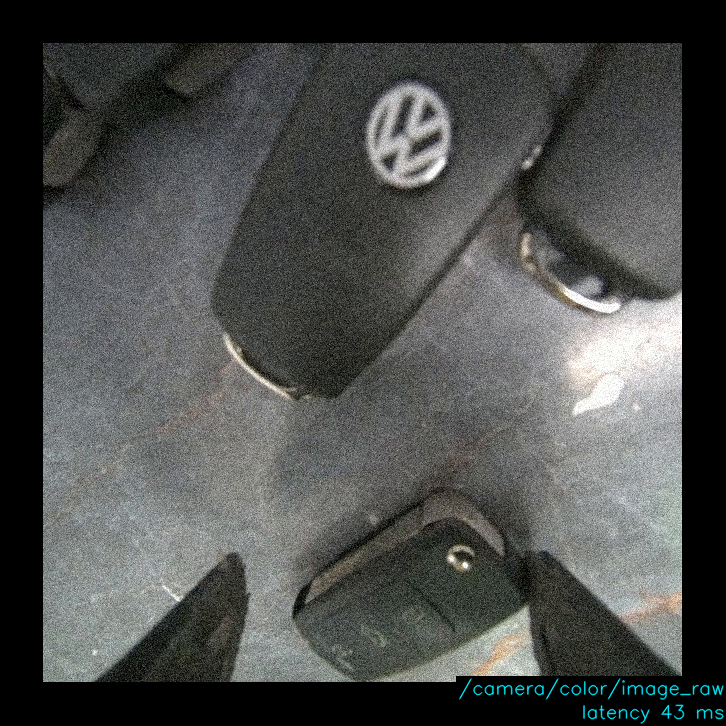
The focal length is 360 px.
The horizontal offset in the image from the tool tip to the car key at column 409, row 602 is 0.6 centimeters right.
